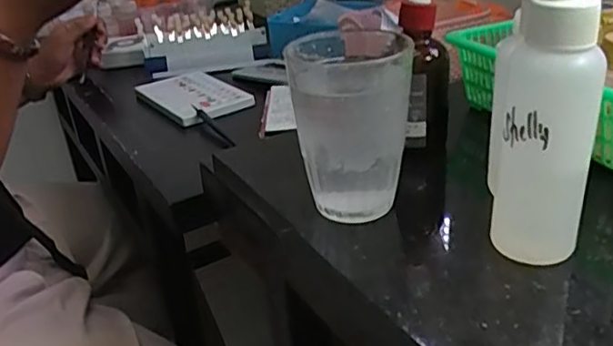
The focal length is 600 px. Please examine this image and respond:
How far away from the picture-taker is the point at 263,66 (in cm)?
83.7

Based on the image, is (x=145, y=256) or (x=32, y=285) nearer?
(x=32, y=285)

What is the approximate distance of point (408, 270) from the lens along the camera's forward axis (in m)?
0.461

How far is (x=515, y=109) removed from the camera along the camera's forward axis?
26.0cm

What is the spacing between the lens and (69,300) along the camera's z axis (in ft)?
1.962

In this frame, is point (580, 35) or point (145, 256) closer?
point (580, 35)

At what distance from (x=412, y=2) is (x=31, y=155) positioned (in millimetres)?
711

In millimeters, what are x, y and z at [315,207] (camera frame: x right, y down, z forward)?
(5, 20, 343)

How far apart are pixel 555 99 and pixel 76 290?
522 millimetres

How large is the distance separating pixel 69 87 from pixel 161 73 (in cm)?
14.7

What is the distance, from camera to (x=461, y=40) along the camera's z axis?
447 millimetres

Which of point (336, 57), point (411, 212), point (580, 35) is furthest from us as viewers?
point (411, 212)

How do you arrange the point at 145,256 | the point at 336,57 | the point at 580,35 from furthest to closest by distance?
1. the point at 145,256
2. the point at 336,57
3. the point at 580,35

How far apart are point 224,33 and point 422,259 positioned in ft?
1.726

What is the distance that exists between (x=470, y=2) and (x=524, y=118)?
54.2 centimetres

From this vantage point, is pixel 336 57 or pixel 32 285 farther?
pixel 32 285

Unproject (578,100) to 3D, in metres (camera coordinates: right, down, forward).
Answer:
(0.114, -0.030, 0.251)

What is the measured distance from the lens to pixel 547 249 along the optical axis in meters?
0.281

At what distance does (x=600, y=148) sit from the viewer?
0.354 metres

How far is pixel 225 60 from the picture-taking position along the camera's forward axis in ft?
2.729

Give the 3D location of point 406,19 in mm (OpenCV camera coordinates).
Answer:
(62, -95, 370)

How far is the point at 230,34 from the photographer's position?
2.852 ft

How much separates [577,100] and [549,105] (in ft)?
0.039
